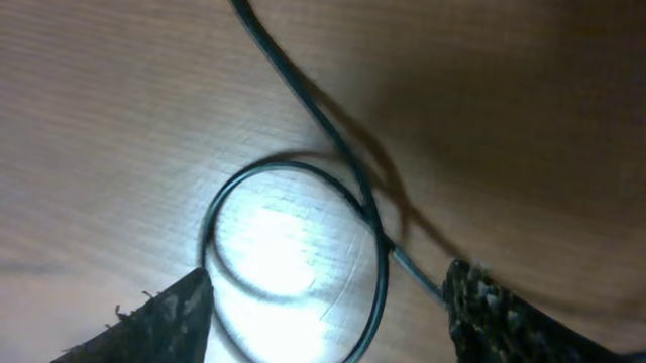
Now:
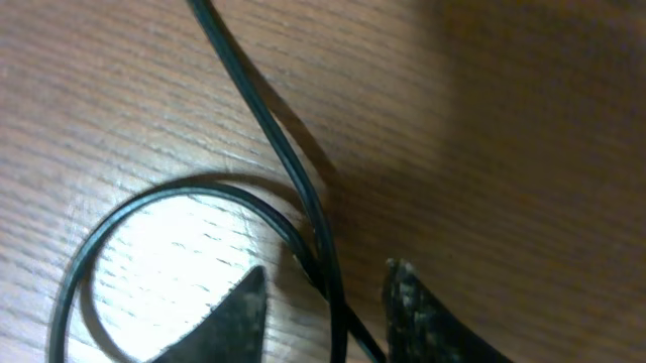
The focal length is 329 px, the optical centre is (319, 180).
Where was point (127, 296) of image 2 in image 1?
[237, 245]
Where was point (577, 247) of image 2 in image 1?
[589, 181]
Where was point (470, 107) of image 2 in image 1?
[477, 75]
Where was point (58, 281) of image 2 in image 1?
[194, 238]
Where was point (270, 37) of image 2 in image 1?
[310, 48]
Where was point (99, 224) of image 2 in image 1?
[214, 198]
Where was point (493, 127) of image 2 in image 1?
[499, 89]
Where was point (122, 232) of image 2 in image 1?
[229, 202]
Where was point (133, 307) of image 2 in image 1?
[242, 252]
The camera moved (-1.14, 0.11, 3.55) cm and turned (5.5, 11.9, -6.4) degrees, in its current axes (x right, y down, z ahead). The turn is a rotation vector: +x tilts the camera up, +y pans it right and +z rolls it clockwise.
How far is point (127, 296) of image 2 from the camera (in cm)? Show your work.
Match in image 1: (237, 245)
Lens distortion: small
With the camera's turn undone = (237, 245) rotated by (-5.5, -11.9, 6.4) degrees = (147, 271)
Shift in y = 271 - 296 = -25 px
Pixels from centre = 271 - 180 = 91 px
Depth = (focal length × move down - pixels from centre × move ahead) / shift = (329 × 0.11 - 91 × 3.55) / (-25) = (36.19 - 323.05) / (-25) = -286.86 / (-25) = 11.5 cm
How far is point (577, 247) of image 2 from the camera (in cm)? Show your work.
Match in image 1: (589, 181)
Lens distortion: small
With the camera's turn undone = (589, 181) rotated by (-5.5, -11.9, 6.4) degrees = (489, 234)
Shift in x = 489 - 577 = -88 px
Pixels from centre = 489 - 319 = 170 px
Depth = (focal length × move right - pixels from centre × move ahead) / shift = (329 × (-1.14) - 170 × 3.55) / (-88) = (-375.06 - 603.5) / (-88) = -978.56 / (-88) = 11.1 cm
